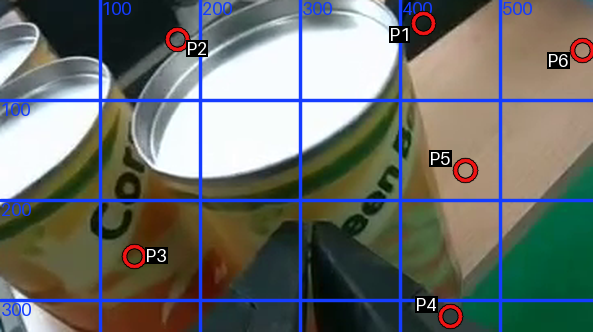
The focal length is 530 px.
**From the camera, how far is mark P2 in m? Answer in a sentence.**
The z-distance from the camera to mark P2 is 2.594 m.

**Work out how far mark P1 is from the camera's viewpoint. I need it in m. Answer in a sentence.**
The distance from the camera to mark P1 comes out to 0.167 m.

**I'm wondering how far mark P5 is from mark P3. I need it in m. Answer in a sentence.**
The 3D distance between mark P3 and mark P5 comes to 0.130 m.

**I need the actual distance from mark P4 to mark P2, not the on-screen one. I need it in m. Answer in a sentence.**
The segment joining mark P4 and mark P2 has a length of 2.683 m.

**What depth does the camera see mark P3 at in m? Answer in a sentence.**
The z-distance from the camera to mark P3 is 0.154 m.

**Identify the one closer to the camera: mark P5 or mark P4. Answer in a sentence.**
When mark P5 and mark P4 are compared by distance to the camera, the closer is mark P4.

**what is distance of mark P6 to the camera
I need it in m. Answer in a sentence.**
Along the camera's viewing axis, mark P6 is 0.234 m out.

